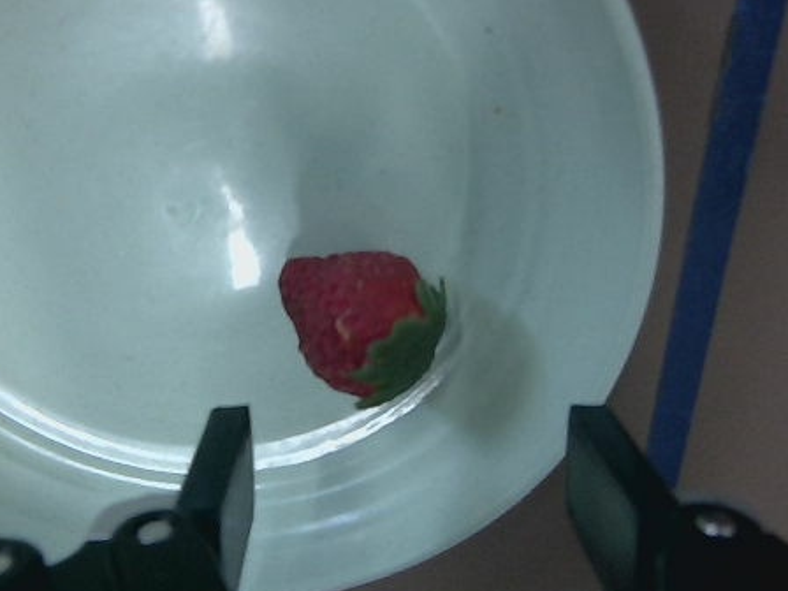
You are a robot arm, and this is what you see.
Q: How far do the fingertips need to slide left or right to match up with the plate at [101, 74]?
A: Left by 6.2 cm.
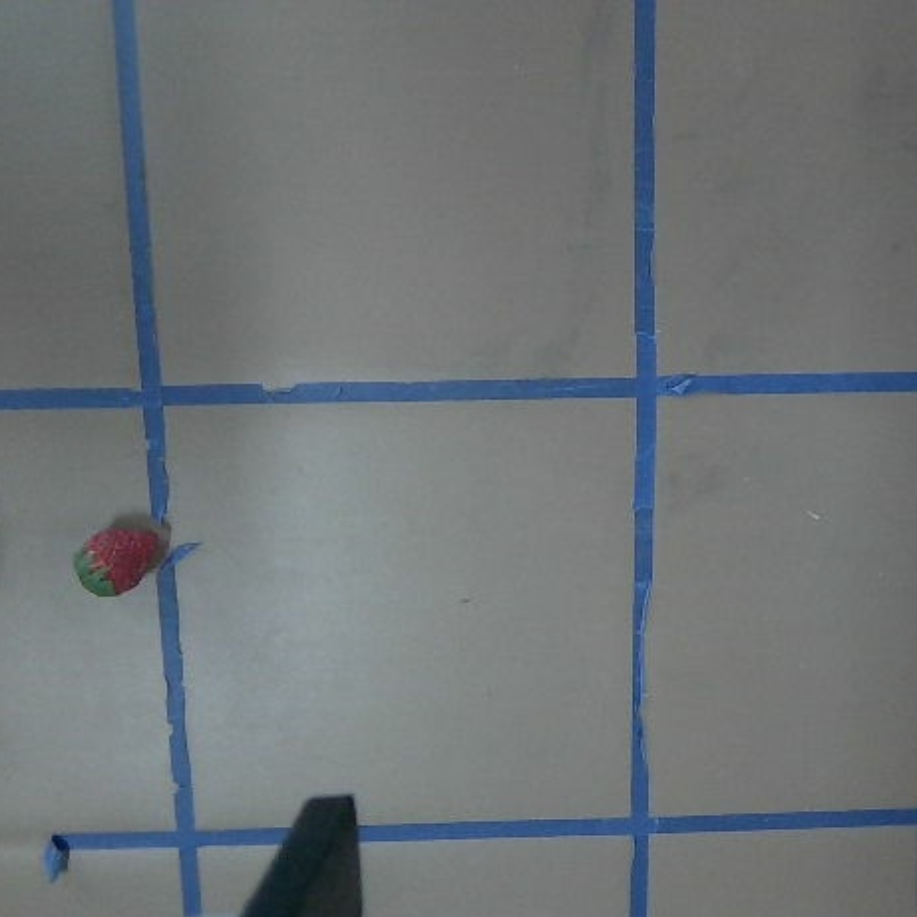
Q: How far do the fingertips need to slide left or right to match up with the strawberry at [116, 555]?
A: Left by 22.8 cm.
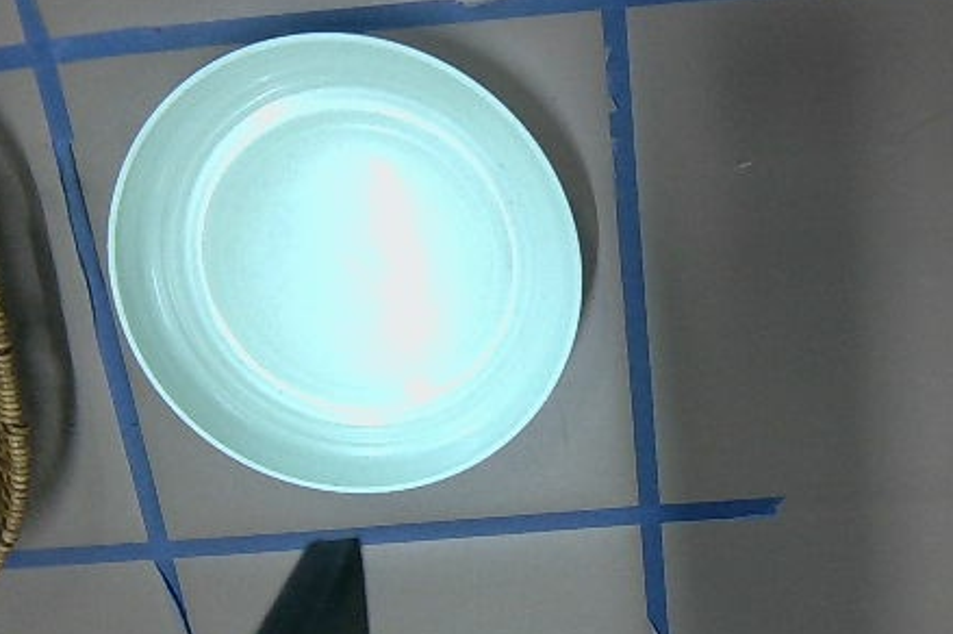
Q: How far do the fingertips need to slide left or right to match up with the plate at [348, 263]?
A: Left by 12.5 cm.
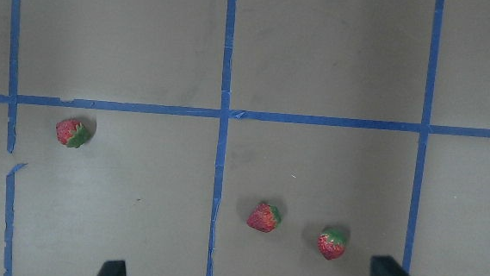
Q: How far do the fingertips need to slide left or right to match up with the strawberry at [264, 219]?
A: Right by 4.0 cm.
